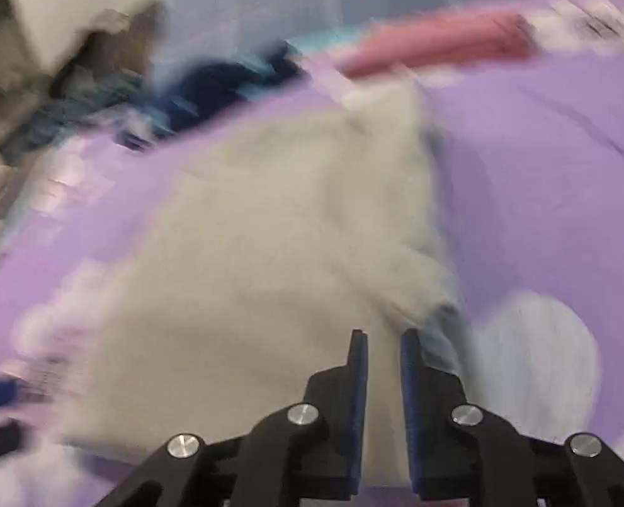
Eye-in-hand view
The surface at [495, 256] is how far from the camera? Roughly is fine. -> About 0.16 meters
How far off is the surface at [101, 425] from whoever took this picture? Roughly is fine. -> About 0.15 meters
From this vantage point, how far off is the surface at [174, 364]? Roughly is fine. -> About 0.17 meters
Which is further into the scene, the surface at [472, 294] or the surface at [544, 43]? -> The surface at [544, 43]
